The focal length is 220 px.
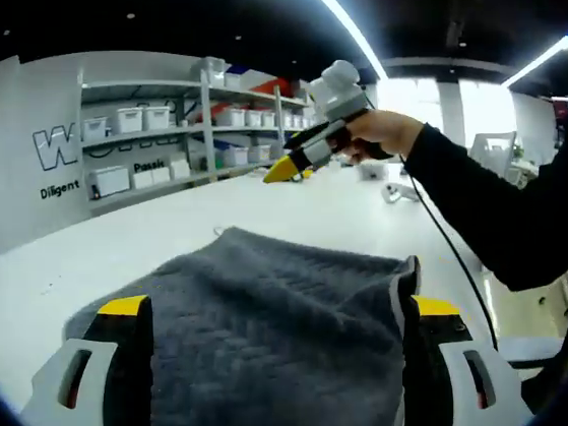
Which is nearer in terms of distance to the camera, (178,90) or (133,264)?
(133,264)

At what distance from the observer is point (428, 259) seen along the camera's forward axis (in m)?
0.273

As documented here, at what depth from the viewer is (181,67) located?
2.318 meters

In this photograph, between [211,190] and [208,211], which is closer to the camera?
[208,211]

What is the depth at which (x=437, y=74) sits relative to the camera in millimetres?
3381

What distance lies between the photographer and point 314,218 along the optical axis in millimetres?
510

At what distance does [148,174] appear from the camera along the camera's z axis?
6.573 ft

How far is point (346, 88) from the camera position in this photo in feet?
0.768

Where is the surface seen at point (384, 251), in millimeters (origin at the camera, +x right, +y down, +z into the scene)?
(164, 63, 320)

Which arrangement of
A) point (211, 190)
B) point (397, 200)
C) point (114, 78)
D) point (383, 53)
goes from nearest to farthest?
point (397, 200)
point (211, 190)
point (114, 78)
point (383, 53)

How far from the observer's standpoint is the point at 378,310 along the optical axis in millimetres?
162

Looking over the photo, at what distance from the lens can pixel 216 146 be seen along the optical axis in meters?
3.059

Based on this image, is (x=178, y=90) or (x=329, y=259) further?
(x=178, y=90)

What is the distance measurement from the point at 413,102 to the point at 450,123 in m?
1.081

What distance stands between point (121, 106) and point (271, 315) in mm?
2735

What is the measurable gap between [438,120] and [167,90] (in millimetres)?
5442

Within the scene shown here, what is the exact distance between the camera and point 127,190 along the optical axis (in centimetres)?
179.4

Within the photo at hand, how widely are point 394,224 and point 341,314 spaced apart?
32.4 cm

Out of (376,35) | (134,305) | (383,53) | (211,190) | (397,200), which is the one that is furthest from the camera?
(383,53)

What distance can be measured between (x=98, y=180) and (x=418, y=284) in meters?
2.362

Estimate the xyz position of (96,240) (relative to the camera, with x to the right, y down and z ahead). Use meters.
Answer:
(-0.529, 0.084, 0.433)

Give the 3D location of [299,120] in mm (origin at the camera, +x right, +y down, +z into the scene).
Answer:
(316, -1850, 4048)

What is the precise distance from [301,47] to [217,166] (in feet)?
8.499
